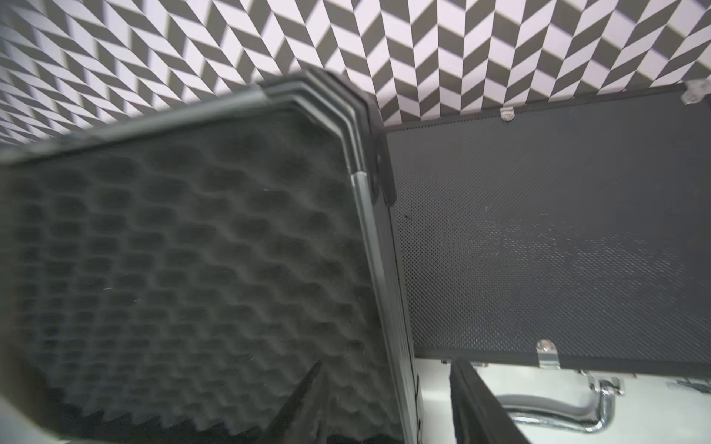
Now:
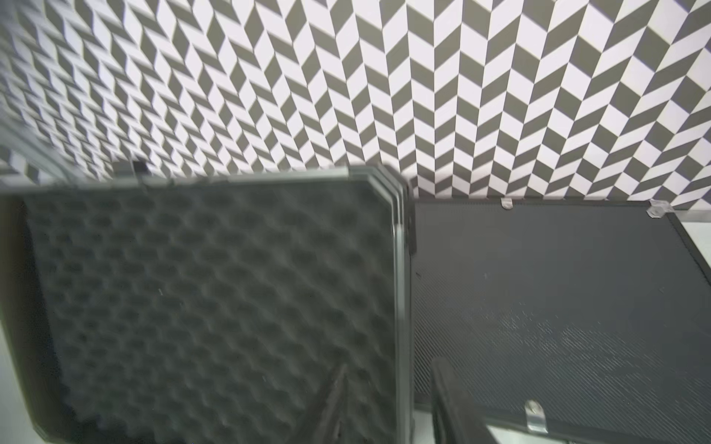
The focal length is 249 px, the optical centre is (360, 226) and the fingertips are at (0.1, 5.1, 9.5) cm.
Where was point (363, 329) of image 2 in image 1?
[345, 299]
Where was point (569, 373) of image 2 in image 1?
[582, 303]
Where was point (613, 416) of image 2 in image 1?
[629, 342]
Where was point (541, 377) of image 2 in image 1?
[552, 313]
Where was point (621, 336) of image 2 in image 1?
[640, 254]
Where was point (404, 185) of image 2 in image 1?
[359, 106]
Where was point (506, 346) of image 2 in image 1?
[512, 284]
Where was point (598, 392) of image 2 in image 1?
[615, 319]
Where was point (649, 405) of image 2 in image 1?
[672, 326]
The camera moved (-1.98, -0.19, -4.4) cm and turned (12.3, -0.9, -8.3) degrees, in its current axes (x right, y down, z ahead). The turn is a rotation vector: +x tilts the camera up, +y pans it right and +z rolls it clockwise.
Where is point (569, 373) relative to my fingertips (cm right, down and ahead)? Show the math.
In image 1: (582, 303)
Lens distortion: small, but non-square pixels can throw off triangulation
Depth by eye ≈ 20.7 cm
Right of the camera ≈ 17.4 cm
Down from the camera ≈ 11.4 cm
Offset = (right, down, depth) - fingertips = (17.4, 11.4, 20.7) - (0.1, 5.1, 9.5) = (17.3, 6.3, 11.2) cm
Would closing now pinch that exact spot? no
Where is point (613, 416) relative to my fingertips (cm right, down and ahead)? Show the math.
In image 1: (629, 342)
Lens distortion: small, but non-square pixels can throw off triangulation
Depth by eye ≈ 18.5 cm
Right of the camera ≈ 18.9 cm
Down from the camera ≈ 13.2 cm
Offset = (right, down, depth) - fingertips = (18.9, 13.2, 18.5) - (0.1, 5.1, 9.5) = (18.8, 8.1, 9.0) cm
Would closing now pinch that exact spot? no
